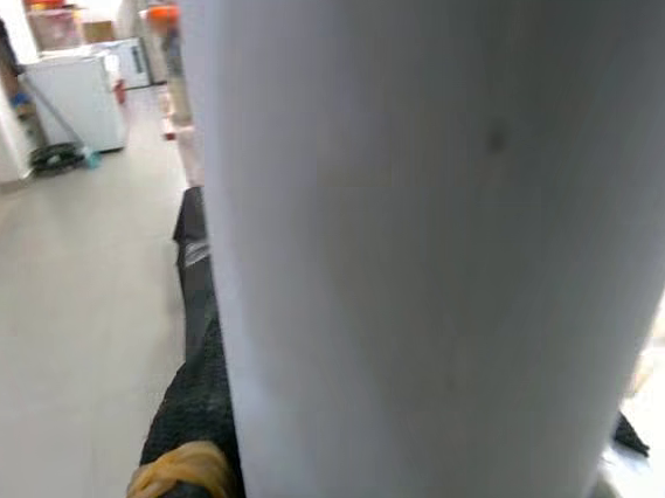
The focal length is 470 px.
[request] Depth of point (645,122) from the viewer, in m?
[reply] 0.042 metres or so.
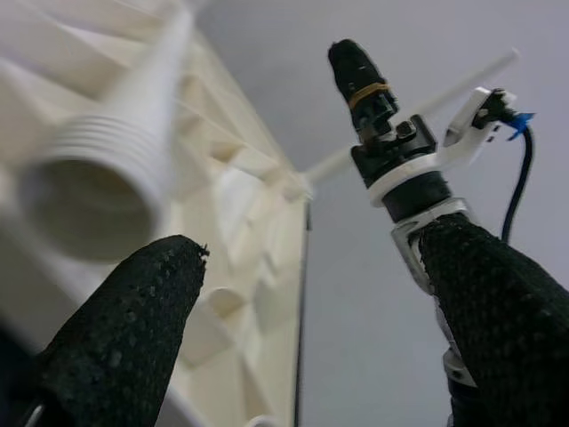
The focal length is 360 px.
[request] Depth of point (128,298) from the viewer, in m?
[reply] 0.065 metres or so.
